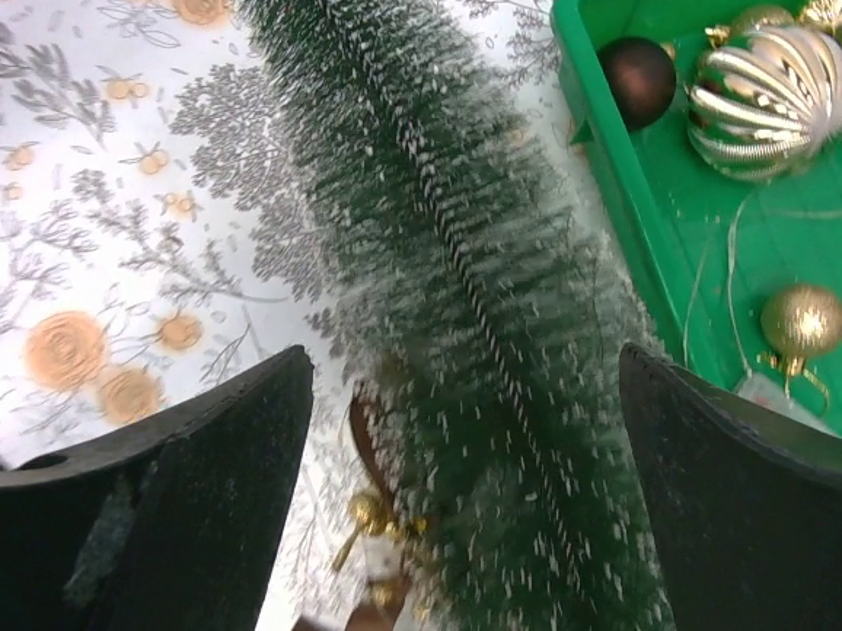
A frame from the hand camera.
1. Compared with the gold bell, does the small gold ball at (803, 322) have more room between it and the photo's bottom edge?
Yes
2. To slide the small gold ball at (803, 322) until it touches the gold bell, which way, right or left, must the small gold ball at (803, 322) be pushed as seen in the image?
Left
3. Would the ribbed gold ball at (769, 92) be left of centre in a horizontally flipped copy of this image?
Yes
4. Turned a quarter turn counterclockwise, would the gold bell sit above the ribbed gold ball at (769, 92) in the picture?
No
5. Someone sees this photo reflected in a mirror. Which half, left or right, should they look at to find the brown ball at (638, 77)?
Left
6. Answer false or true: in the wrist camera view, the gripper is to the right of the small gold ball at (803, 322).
False
